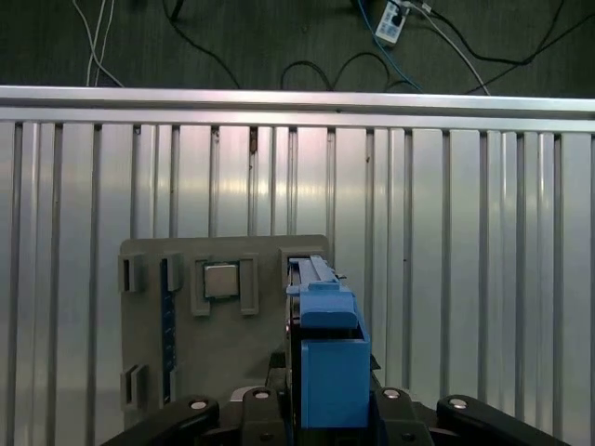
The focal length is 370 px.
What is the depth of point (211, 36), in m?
1.226
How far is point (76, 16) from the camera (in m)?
1.224
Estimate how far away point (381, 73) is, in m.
1.235
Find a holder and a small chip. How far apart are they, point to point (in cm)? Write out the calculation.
Holder: pixel (223, 372), depth ≈ 36.4 cm
Small chip: pixel (221, 280), depth ≈ 35.6 cm
Difference across the image ≈ 9.2 cm
Depth difference = 36.4 - 35.6 = 0.8 cm
Total distance = √(difference across the image² + depth difference²) = √(9.2² + 0.8²) = 9.2 cm
